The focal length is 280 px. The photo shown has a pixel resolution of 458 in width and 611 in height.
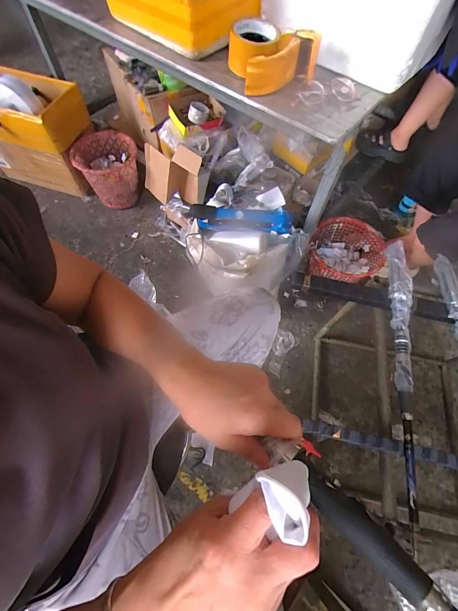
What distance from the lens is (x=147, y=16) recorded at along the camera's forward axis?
532mm

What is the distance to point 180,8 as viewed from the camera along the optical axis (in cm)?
48.4

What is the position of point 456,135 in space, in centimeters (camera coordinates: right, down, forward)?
(91.4, -68.0, 112.0)

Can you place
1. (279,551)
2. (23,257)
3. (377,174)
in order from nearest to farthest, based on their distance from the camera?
1. (279,551)
2. (23,257)
3. (377,174)

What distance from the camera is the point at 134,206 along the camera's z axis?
4.527 feet

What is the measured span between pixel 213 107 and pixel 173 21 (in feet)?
2.363

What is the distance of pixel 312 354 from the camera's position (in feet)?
3.631

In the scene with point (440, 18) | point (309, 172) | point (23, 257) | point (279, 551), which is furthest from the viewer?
point (309, 172)

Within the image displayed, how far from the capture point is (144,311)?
1.100ft

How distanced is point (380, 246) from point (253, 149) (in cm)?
64.8

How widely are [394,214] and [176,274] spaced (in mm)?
1135

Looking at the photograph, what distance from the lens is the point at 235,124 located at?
125.5 cm

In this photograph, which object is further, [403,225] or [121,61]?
[403,225]

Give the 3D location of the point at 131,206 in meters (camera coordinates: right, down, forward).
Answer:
(-0.484, -0.492, 1.384)

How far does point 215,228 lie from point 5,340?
29.30 inches

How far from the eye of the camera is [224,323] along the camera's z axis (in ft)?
1.699

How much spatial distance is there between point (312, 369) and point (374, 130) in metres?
1.334

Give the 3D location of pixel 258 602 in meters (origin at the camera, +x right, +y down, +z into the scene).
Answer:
(0.019, 0.194, 0.182)

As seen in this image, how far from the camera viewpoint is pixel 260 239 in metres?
0.819

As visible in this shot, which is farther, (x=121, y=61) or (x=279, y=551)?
(x=121, y=61)

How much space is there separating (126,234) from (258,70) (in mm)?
1026

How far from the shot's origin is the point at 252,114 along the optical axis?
55.2 centimetres

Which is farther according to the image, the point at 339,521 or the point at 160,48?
the point at 160,48
